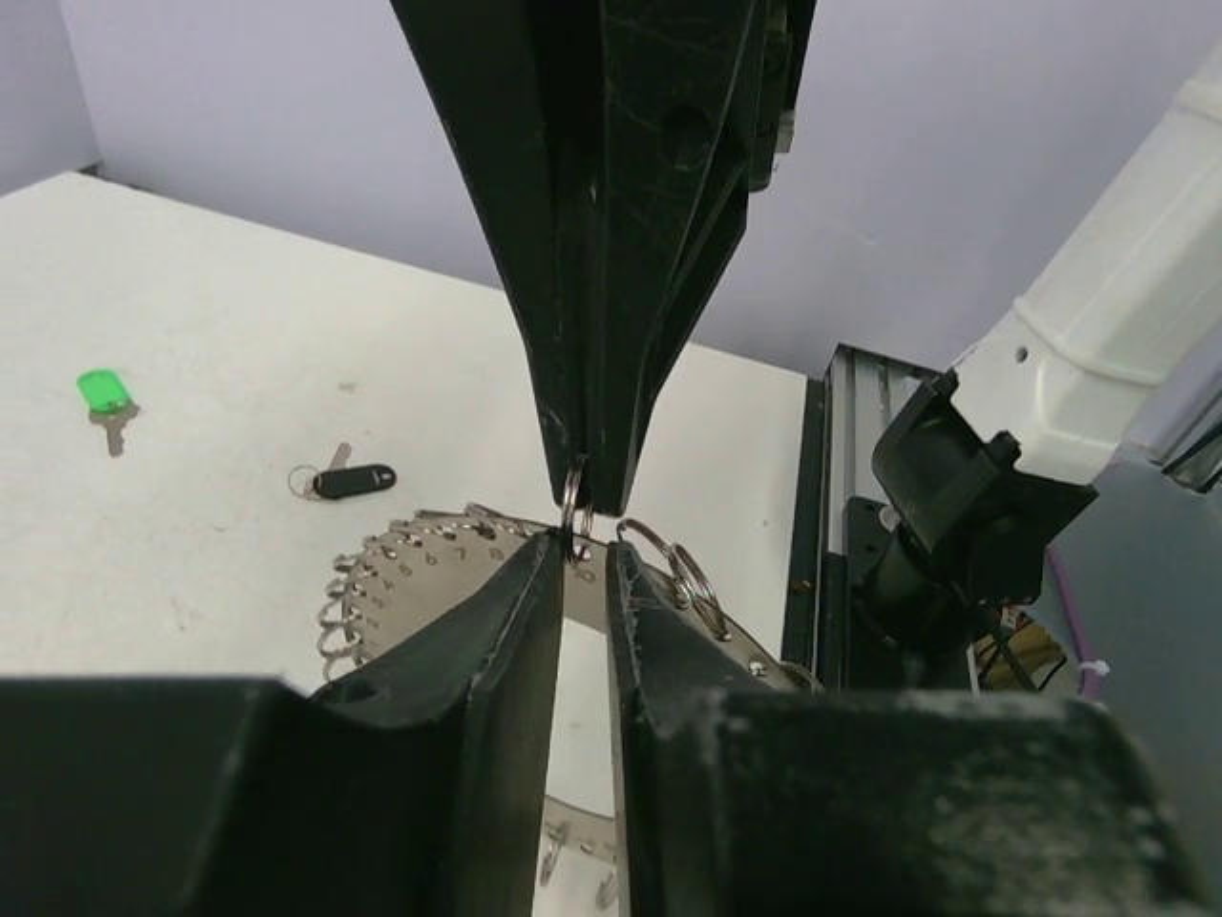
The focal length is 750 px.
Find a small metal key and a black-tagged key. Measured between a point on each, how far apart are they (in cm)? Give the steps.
Small metal key: pixel (111, 421), depth ≈ 45.5 cm
Black-tagged key: pixel (367, 478), depth ≈ 45.1 cm
Gap in the image plane ≈ 16.3 cm
Depth gap = 45.5 − 45.1 = 0.4 cm
Total distance = √(gap in the image plane² + depth gap²) = √(16.3² + 0.4²) = 16.3 cm
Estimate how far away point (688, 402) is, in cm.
57.4
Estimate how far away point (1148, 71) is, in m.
0.490
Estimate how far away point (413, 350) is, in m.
0.564
